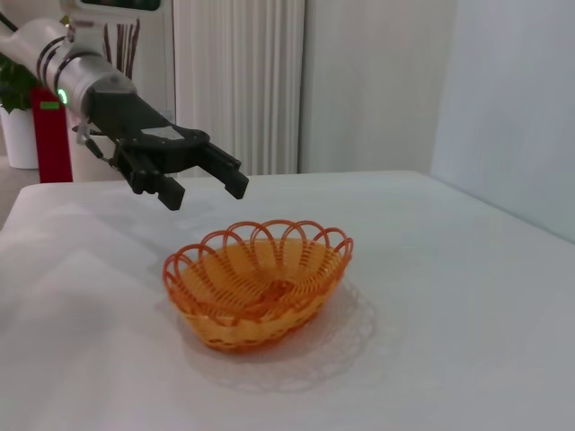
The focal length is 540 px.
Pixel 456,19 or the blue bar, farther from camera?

Can't see any blue bar

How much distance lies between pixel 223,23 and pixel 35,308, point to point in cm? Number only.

124.4

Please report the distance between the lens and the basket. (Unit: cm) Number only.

44.1

